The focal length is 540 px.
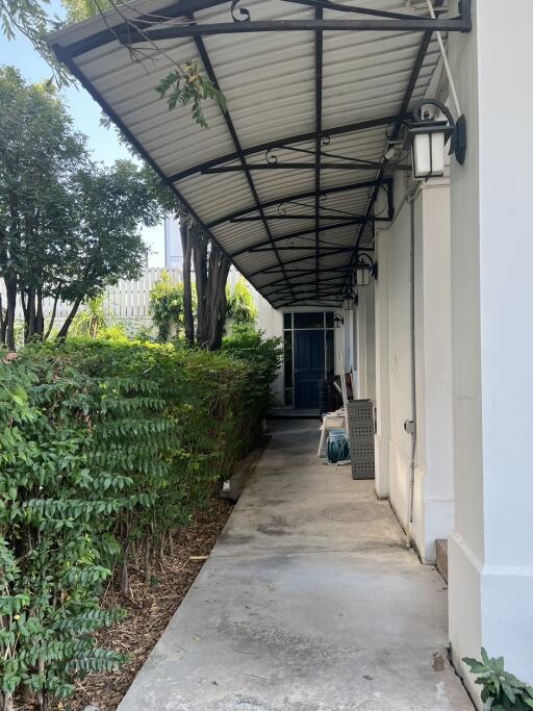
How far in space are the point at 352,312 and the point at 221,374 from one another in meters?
6.00

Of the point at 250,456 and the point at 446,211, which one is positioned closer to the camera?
the point at 446,211

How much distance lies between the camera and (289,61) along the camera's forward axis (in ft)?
10.8

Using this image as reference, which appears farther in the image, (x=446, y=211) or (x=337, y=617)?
(x=446, y=211)

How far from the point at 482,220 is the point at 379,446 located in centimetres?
413

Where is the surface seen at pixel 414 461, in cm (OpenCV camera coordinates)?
(124, 88, 453)

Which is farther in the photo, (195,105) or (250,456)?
(250,456)

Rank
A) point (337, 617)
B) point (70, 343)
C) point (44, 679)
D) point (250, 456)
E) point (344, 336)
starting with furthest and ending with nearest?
point (344, 336) > point (250, 456) > point (70, 343) > point (337, 617) > point (44, 679)

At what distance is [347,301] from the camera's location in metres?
12.5

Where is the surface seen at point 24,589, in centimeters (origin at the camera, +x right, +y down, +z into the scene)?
(-106, 102, 238)

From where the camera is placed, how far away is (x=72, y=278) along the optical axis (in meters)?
9.23

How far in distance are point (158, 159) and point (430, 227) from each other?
210cm

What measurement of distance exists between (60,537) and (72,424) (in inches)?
20.3

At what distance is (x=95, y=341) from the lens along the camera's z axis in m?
4.57

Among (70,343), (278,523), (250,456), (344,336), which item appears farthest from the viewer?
(344,336)

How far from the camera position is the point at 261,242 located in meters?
7.16

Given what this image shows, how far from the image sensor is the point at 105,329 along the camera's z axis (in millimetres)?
14500

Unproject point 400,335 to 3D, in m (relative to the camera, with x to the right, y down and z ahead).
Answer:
(1.30, -0.19, 5.27)

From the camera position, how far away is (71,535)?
2.47 meters

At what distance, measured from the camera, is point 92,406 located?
266 centimetres

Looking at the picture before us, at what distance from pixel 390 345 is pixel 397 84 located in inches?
110

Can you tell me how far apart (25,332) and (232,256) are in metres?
4.17

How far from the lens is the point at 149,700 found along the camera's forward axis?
8.23 feet
